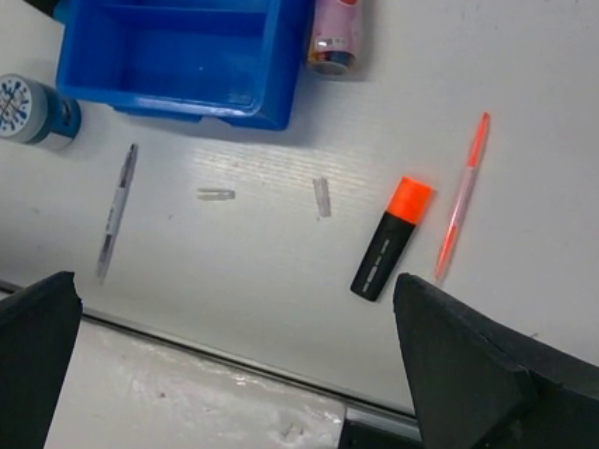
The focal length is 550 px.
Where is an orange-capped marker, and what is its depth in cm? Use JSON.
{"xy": [410, 201], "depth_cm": 44.2}
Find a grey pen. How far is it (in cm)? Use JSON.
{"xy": [114, 219], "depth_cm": 55.4}
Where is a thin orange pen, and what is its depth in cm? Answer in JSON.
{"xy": [466, 184], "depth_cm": 43.5}
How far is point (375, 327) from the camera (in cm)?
46.1
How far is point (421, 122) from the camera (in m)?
0.455
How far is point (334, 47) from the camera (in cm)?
43.8
